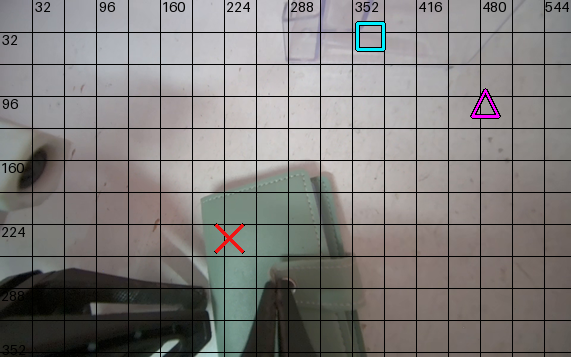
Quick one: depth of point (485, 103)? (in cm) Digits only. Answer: 10.1
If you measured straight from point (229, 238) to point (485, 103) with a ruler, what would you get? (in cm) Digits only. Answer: 14.9
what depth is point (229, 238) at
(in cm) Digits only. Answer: 11.3
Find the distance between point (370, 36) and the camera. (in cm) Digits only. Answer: 12.3
